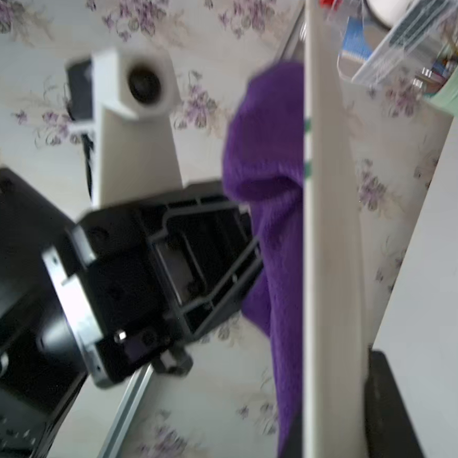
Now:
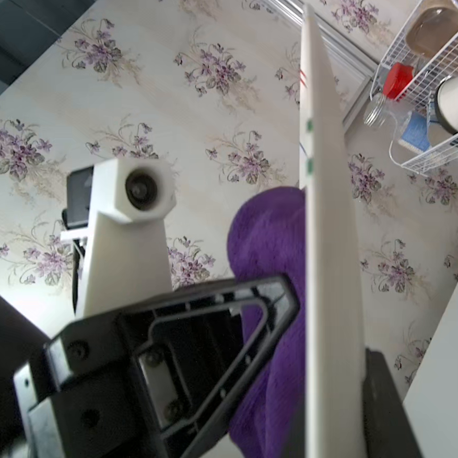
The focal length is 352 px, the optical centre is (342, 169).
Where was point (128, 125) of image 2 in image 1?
[53, 87]
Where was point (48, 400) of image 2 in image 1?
moved
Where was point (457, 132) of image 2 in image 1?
[392, 27]
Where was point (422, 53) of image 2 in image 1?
out of view
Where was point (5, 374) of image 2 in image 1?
moved
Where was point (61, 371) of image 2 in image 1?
moved
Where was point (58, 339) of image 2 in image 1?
moved
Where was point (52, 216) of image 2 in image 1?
out of view
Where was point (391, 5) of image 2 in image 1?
out of view
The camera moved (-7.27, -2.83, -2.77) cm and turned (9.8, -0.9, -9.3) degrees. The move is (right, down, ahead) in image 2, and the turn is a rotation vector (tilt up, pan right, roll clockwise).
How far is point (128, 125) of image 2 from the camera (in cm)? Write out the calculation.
Match in image 1: (53, 87)
Lens distortion: small, but non-square pixels can throw off triangulation
Estimated depth ≈ 69.5 cm
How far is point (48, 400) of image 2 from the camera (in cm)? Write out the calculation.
Match in image 1: it moved, so can't triangulate
Estimated depth ≈ 12.8 cm
